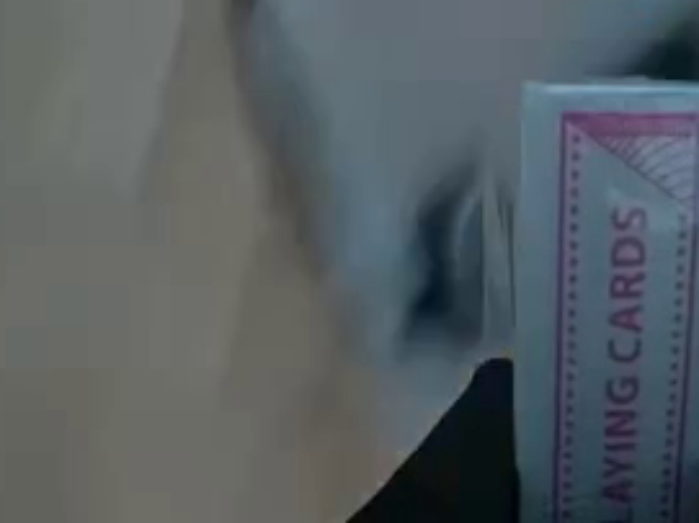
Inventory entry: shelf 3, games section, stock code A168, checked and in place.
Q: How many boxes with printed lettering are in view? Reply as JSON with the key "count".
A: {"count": 1}
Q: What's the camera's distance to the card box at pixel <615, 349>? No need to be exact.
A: The depth is 7cm.
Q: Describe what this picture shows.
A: A pale box with pink borders and lettering stands at the right, with a dark shape beside it and a blurry beige and grey background.
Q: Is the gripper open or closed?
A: It's hard to tell, because only a dark shape that may be part of the gripper shows at the bottom edge.
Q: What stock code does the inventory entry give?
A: The stock code is A168.
